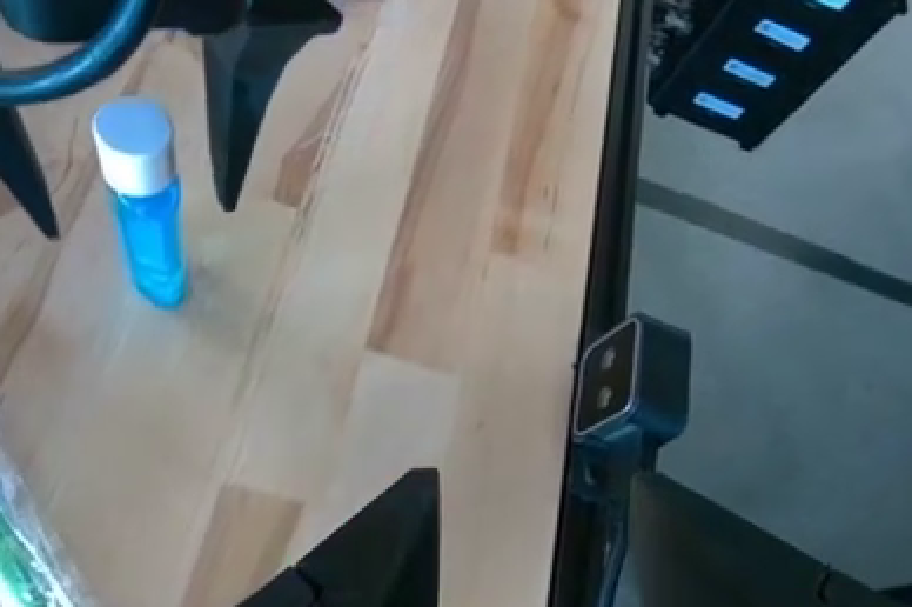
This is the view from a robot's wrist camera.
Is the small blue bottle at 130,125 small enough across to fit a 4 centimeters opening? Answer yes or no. Yes.
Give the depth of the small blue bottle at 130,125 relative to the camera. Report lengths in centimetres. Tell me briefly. The small blue bottle at 130,125 appears at a camera distance of 22.3 centimeters.
